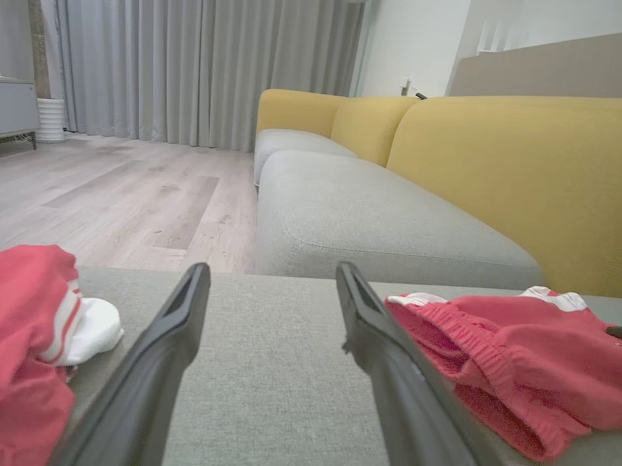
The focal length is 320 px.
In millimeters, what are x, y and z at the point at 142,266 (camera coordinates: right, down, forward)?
(-561, 114, 998)

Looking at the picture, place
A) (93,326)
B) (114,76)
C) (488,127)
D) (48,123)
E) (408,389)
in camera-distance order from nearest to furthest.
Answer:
(408,389)
(93,326)
(488,127)
(48,123)
(114,76)

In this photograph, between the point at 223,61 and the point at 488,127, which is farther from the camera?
the point at 223,61

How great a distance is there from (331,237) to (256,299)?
30.9 cm

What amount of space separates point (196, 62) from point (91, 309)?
11.659ft

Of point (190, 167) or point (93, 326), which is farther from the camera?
point (190, 167)

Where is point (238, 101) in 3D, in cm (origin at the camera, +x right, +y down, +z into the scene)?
(-76.7, -138.7, 333.0)

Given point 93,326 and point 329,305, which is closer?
point 93,326

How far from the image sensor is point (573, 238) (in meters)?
0.70

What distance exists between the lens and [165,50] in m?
3.03

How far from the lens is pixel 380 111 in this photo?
179.2 cm

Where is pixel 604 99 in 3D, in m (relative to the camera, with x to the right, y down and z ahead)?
(0.639, -0.291, 0.752)

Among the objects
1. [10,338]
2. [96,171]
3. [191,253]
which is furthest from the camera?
[96,171]

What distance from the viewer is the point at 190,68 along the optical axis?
313.1 centimetres

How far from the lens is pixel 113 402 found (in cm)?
5.2

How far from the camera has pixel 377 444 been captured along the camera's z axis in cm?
18.1

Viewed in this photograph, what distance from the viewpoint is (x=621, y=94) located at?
952 millimetres

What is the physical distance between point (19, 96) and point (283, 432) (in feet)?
9.36

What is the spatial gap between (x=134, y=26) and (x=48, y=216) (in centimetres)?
263.2

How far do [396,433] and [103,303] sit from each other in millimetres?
234

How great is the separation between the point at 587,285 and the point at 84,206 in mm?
1773

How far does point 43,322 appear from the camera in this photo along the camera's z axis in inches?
5.95

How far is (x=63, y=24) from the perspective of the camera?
2.75 meters
